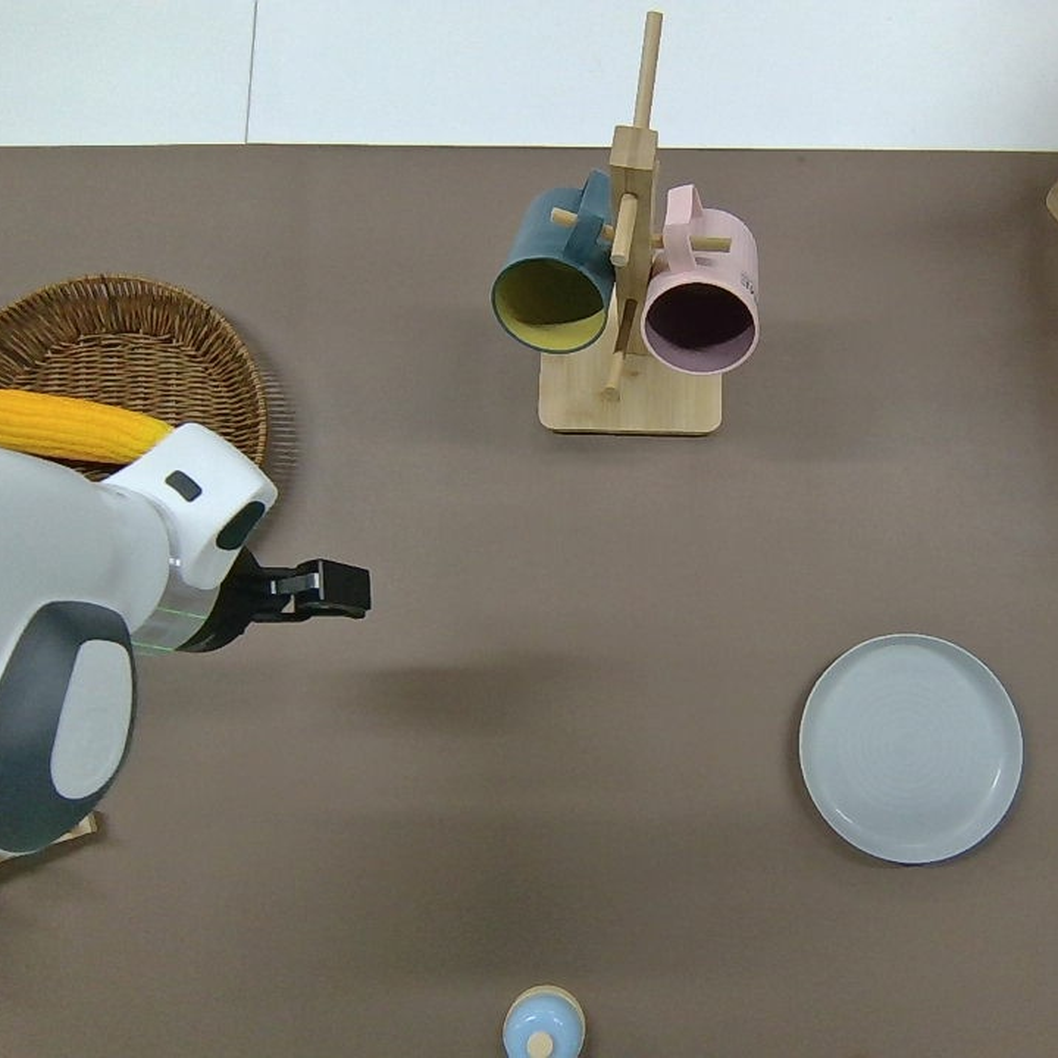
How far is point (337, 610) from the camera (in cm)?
67.7
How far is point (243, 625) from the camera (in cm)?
60.2
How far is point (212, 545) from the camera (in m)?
0.534
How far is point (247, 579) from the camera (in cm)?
59.6
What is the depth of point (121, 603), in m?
0.486
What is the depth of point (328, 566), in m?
0.634
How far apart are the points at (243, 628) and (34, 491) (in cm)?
18.9
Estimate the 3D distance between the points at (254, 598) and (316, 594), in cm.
3.5
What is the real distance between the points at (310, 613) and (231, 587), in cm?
8.6
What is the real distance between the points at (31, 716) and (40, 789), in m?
0.031
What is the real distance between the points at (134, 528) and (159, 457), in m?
0.065
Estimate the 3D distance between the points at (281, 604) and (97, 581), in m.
0.172
